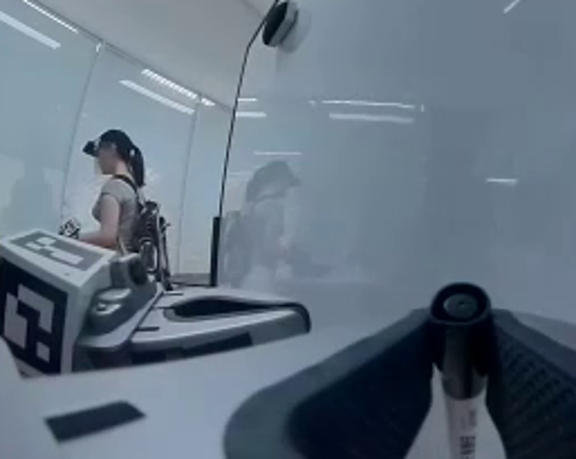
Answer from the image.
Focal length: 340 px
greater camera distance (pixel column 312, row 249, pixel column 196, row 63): pixel column 196, row 63
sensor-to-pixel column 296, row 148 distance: 51.1 centimetres
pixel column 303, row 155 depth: 48.0 centimetres
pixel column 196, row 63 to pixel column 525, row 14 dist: 351.7 centimetres
